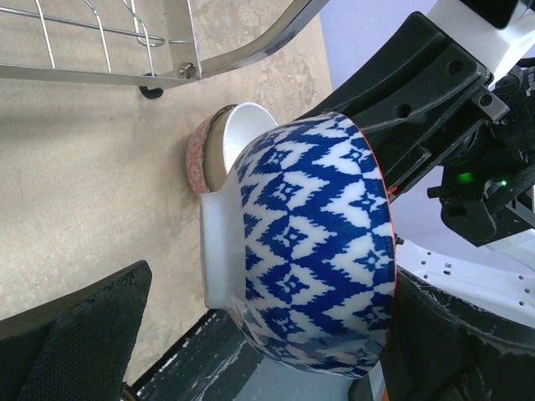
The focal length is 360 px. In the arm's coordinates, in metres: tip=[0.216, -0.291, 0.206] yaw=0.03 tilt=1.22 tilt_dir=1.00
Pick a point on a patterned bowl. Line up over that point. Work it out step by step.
Patterned bowl: pixel (298, 271)
Where the gripper would land: (36, 245)
Error right in the picture ≈ -0.028 m, after correcting for the viewing angle (in raw pixels, the point is right of the landing spot)
Error up in the picture ≈ 0.004 m
Picture right, in the arm's axes = (cos(yaw), sin(yaw)) = (cos(0.03), sin(0.03)) = (1.000, 0.030)
Picture up, in the arm's axes = (-sin(yaw), cos(yaw)) = (-0.030, 1.000)
Move = error right × picture right + error up × picture up = -0.028 × (1.000, 0.030) + 0.004 × (-0.030, 1.000) = (-0.028, 0.003) m
Goal = tip + move = (0.216, -0.291) + (-0.028, 0.003) = (0.188, -0.288) m
Length of the move = √((-0.028)² + 0.003²) = 0.028 m
Lined up to begin with (within 0.02 m)? 0.028 ≥ 0.02, so no
